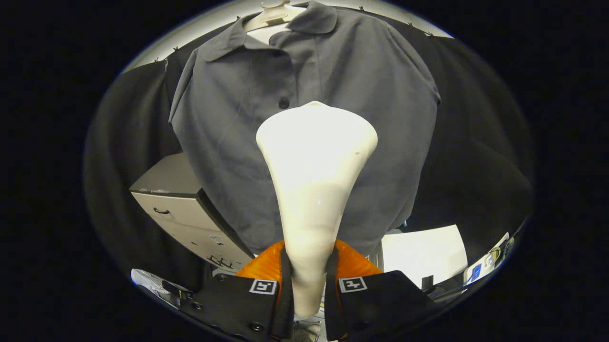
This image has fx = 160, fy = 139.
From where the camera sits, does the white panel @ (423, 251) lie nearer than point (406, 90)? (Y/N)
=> N.
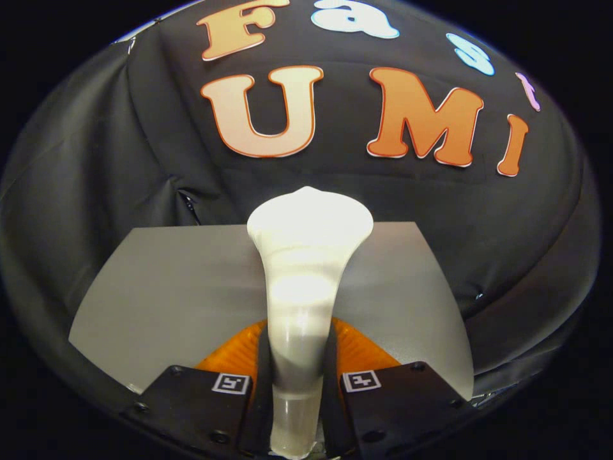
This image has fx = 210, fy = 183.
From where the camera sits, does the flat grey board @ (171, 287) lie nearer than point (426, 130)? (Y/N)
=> Y.
